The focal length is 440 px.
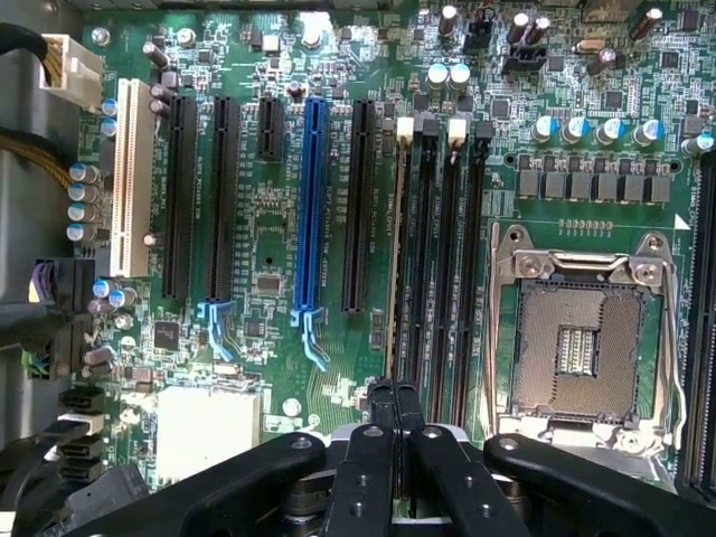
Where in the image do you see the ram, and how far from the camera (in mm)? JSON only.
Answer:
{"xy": [393, 270], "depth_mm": 190}

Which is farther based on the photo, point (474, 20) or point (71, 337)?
point (71, 337)

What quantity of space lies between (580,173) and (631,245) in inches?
1.49

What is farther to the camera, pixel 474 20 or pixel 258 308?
pixel 258 308

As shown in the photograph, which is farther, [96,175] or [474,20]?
[96,175]

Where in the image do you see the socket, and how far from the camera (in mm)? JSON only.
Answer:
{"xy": [582, 347], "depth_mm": 184}

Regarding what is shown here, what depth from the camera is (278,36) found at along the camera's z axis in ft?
0.639

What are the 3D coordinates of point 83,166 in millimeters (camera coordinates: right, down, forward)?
(-124, -49, 197)

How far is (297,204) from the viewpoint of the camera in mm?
197

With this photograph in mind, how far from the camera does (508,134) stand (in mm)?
186

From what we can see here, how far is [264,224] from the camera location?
0.198 m

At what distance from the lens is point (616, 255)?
0.180 m

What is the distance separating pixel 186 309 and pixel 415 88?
0.468ft

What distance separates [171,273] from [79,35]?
0.123 m

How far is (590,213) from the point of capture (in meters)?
0.183

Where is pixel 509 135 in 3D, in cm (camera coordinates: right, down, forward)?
(6.5, -5.8, 18.6)

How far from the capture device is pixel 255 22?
0.196 m

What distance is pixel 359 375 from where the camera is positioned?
0.196 m

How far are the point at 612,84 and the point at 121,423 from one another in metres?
0.267
